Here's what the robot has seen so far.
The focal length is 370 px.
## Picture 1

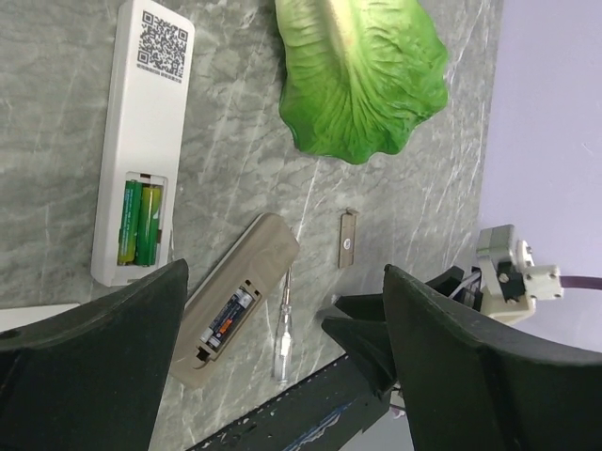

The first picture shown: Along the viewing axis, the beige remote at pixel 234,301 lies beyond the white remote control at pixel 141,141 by 6 centimetres.
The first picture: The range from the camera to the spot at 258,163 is 28 centimetres.
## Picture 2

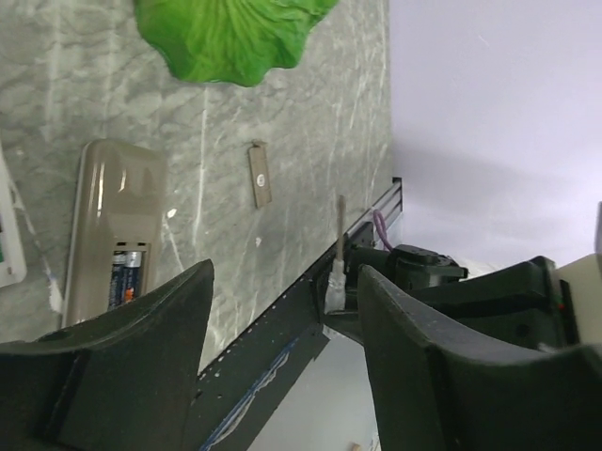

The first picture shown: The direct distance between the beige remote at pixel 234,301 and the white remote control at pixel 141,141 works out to 12 centimetres.
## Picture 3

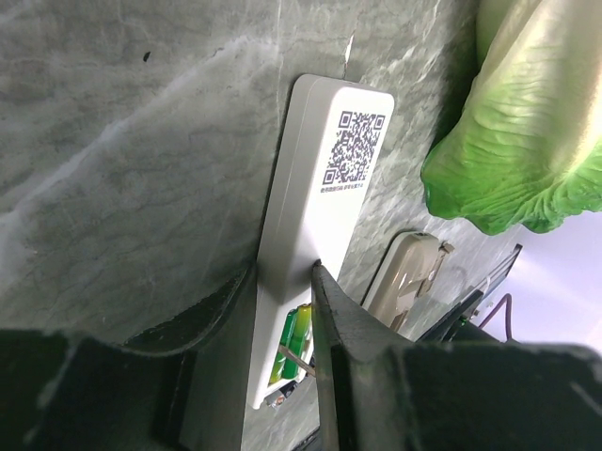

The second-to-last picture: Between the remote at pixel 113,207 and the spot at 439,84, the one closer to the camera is the remote at pixel 113,207.
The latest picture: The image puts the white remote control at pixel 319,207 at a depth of 13 centimetres.
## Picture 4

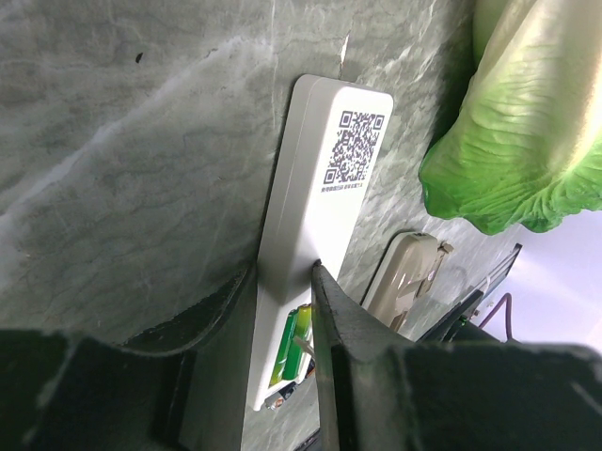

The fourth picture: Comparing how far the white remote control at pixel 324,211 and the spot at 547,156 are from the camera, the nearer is the white remote control at pixel 324,211.
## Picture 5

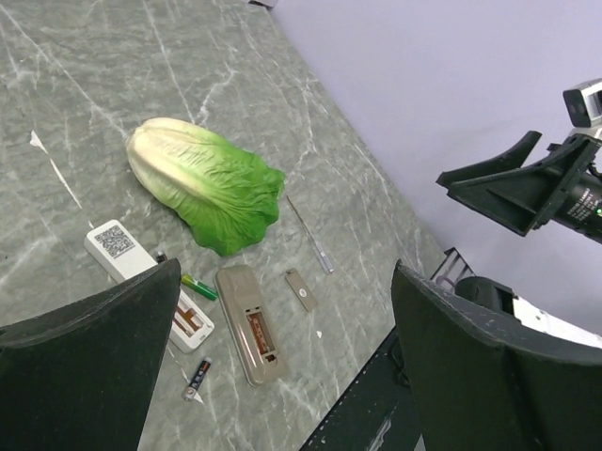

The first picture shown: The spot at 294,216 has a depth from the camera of 32 centimetres.
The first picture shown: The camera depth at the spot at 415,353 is 11 centimetres.
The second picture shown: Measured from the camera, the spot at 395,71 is 66 centimetres away.
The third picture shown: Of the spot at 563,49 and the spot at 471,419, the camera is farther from the spot at 563,49.
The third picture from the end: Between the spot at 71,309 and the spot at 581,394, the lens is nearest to the spot at 581,394.
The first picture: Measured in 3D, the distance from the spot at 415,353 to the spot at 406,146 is 37 centimetres.
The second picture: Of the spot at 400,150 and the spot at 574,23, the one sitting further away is the spot at 400,150.
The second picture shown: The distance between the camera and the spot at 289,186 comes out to 38 centimetres.
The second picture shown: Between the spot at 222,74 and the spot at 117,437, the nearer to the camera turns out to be the spot at 117,437.
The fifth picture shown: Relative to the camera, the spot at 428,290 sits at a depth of 11 centimetres.
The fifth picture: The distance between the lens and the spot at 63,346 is 8 centimetres.
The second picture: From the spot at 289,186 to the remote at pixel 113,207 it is 21 centimetres.
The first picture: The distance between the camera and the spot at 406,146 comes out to 44 centimetres.
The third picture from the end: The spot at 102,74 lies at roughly 8 centimetres from the camera.
